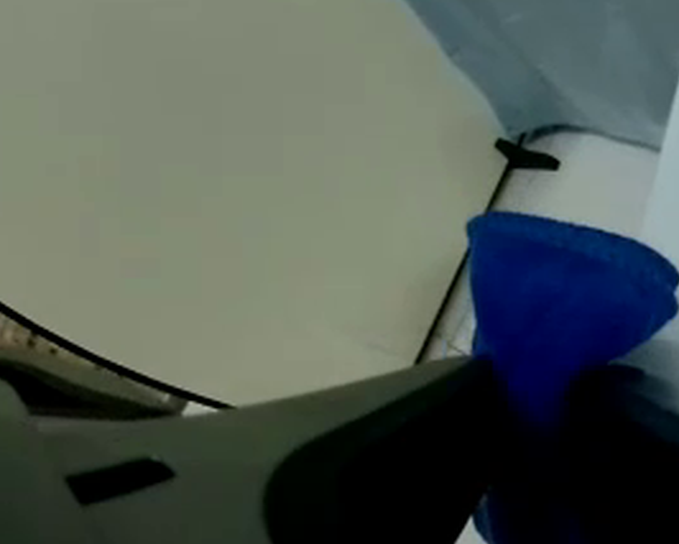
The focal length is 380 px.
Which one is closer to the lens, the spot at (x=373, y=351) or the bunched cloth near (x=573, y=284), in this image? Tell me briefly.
The bunched cloth near (x=573, y=284) is in front.
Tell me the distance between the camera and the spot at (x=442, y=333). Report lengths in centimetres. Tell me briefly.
I'd estimate 88.0 centimeters.
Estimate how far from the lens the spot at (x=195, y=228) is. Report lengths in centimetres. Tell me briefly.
The camera is 69.2 centimeters from the spot at (x=195, y=228).
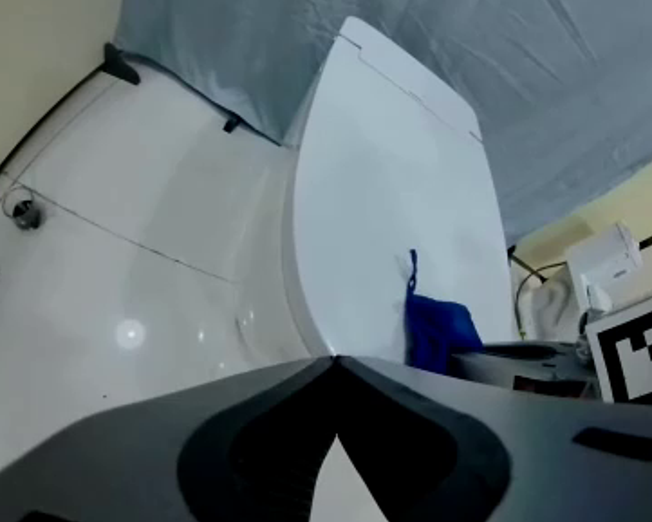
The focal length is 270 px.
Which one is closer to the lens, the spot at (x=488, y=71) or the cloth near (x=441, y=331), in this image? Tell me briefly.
The cloth near (x=441, y=331) is in front.
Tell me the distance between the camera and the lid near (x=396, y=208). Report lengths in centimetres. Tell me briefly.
I'd estimate 30.2 centimeters.
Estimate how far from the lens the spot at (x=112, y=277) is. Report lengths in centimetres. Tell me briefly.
The camera is 53.1 centimeters from the spot at (x=112, y=277).
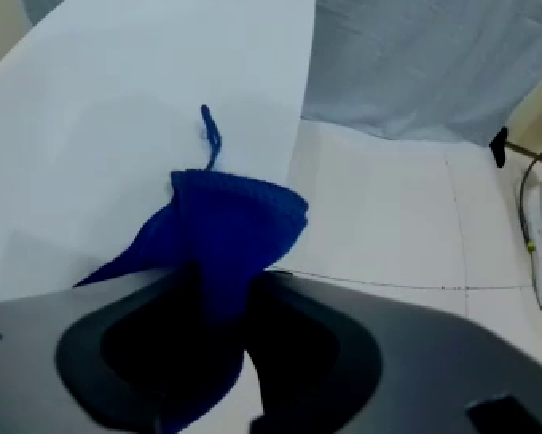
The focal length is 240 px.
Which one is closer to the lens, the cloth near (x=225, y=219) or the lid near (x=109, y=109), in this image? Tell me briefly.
The cloth is in front.
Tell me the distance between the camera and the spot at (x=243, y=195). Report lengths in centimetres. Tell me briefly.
I'd estimate 11.2 centimeters.
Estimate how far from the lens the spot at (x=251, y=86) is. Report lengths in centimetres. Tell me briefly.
The camera is 17.9 centimeters from the spot at (x=251, y=86).
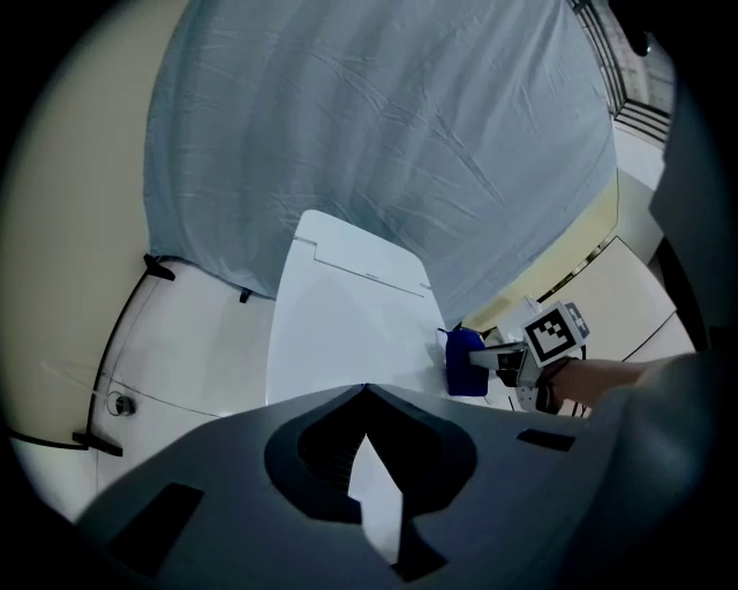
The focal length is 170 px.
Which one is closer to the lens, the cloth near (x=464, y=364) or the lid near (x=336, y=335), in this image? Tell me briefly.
The lid is in front.
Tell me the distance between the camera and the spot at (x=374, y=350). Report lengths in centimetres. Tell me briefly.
I'd estimate 27.8 centimeters.
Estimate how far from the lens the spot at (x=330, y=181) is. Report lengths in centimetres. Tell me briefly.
The camera is 47.1 centimeters from the spot at (x=330, y=181).
